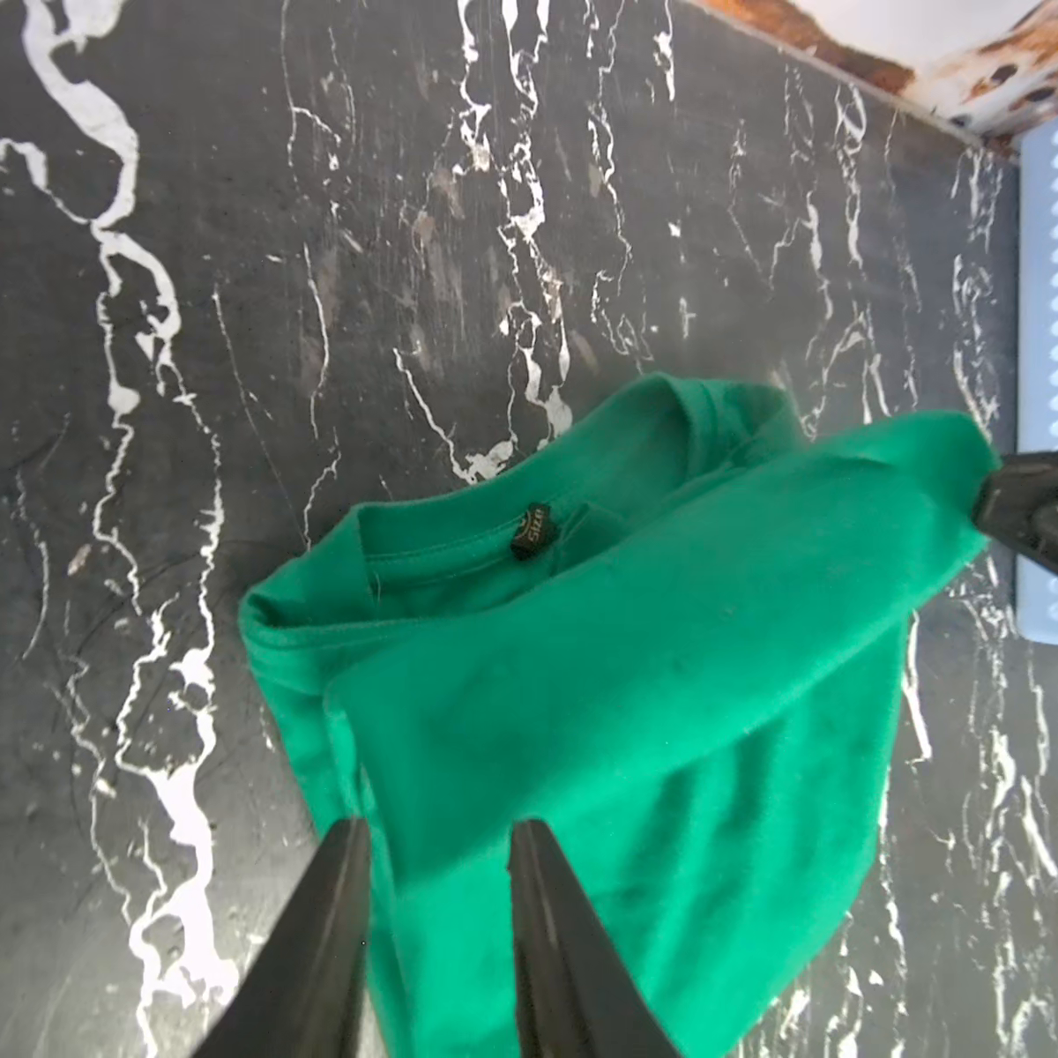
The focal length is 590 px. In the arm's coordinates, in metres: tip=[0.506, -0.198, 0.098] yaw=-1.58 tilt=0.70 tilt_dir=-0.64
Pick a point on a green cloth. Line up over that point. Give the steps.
Green cloth: pixel (725, 787)
Spot straight below the gripper: (328, 737)
Offset right in the picture ≈ 0.133 m
Offset up in the picture ≈ -0.028 m
Picture right, in the arm's axes = (cos(yaw), sin(yaw)) = (cos(-1.58), sin(-1.58)) = (-0.009, -1.000)
Picture up, in the arm's axes = (-sin(yaw), cos(yaw)) = (1.000, -0.009)
Move = offset right × picture right + offset up × picture up = 0.133 × (-0.009, -1.000) + (-0.028) × (1.000, -0.009) = (-0.029, -0.133) m
Goal = tip + move = (0.506, -0.198) + (-0.029, -0.133) = (0.477, -0.331) m
Distance to move = √((-0.029)² + (-0.133)²) = 0.136 m
Lined up before the move (within 0.02 m)? 0.136 ≥ 0.02, so no
